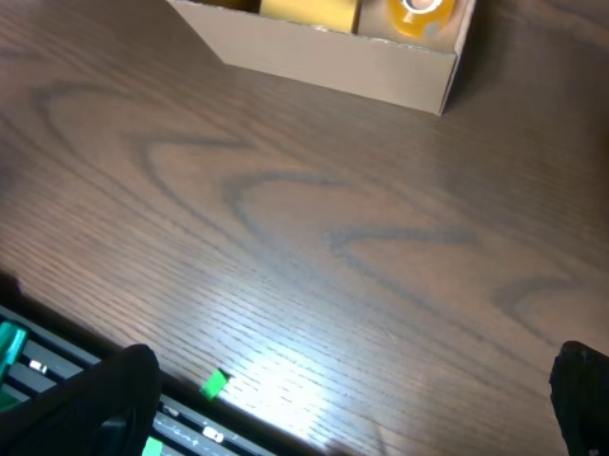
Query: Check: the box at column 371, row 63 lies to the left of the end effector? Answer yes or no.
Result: No
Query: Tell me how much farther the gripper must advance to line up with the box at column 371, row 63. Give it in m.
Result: 0.22 m
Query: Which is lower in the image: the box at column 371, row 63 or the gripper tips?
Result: The gripper tips
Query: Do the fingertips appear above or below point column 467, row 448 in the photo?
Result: Above
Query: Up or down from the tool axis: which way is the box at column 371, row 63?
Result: Up
